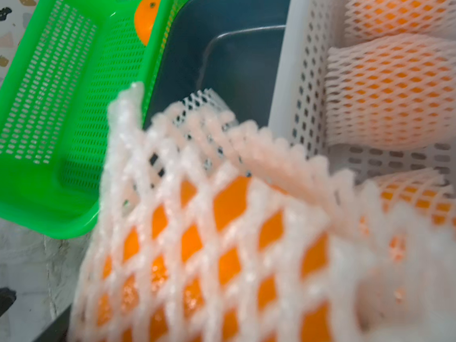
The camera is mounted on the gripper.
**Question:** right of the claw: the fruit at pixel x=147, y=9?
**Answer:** no

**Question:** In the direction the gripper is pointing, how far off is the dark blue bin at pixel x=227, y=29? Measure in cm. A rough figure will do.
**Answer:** 31 cm

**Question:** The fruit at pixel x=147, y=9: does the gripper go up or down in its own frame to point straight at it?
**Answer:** up

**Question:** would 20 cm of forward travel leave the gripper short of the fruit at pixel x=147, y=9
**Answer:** yes

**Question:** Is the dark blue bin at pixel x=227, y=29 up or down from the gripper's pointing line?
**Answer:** up

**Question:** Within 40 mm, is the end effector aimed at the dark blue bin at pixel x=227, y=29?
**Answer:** no

